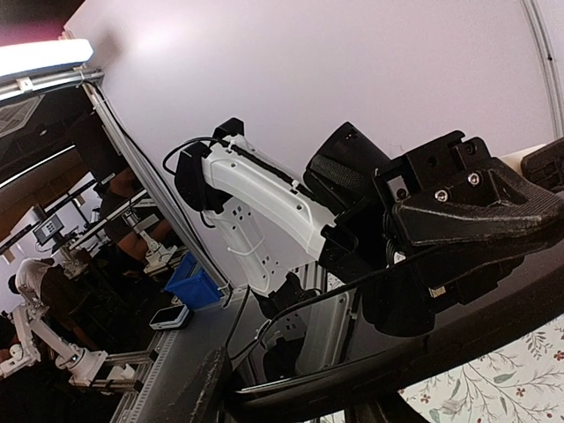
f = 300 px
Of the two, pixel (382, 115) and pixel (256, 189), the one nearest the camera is pixel (256, 189).
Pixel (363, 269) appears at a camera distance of 26.5 centimetres.
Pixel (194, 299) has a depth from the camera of 85.7 centimetres.
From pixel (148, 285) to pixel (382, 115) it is 358.8 centimetres.
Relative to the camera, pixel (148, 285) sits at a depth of 342.5 centimetres.
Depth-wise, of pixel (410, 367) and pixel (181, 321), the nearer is pixel (410, 367).
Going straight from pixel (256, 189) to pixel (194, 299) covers 65.2 centimetres.
